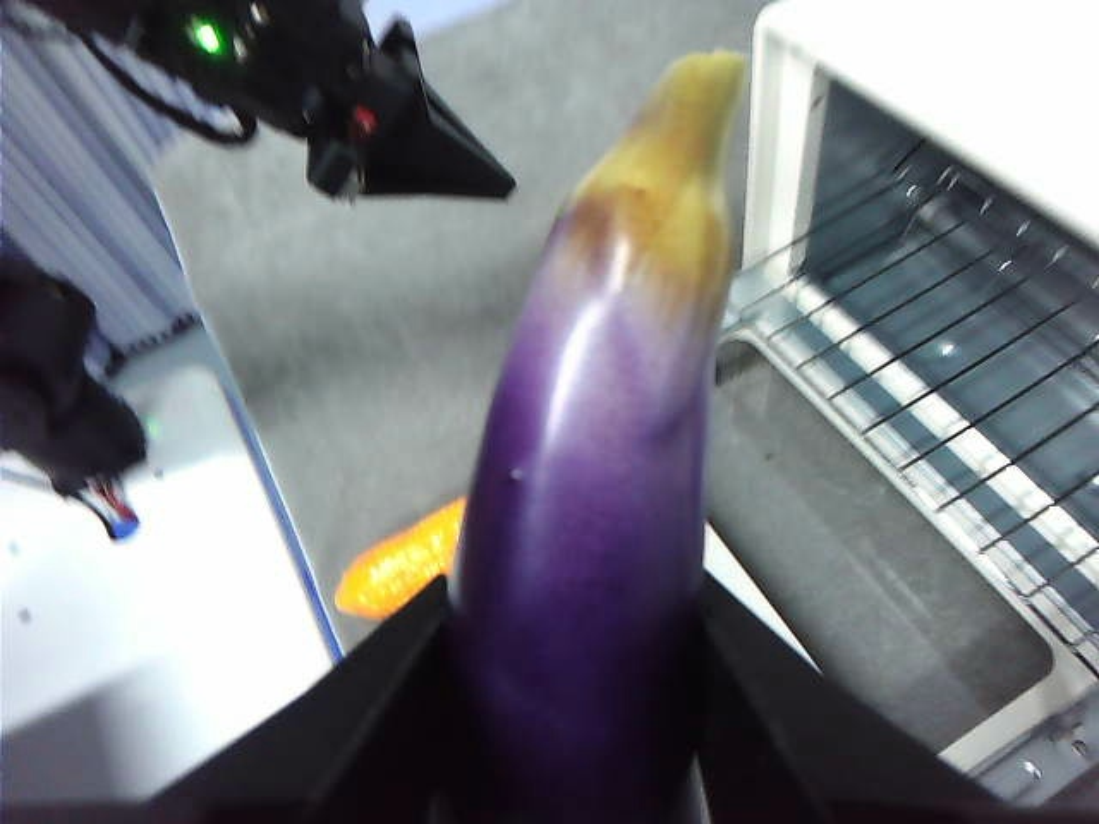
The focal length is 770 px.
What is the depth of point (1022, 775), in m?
0.34
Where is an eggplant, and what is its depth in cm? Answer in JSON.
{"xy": [593, 498], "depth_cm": 8.6}
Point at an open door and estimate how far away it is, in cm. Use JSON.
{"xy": [859, 569], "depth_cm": 39.8}
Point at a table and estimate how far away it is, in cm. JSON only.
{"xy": [397, 328], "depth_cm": 53.8}
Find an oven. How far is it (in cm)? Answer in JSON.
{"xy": [962, 103], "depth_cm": 28.1}
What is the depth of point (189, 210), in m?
0.65
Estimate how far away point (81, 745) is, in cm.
41.8
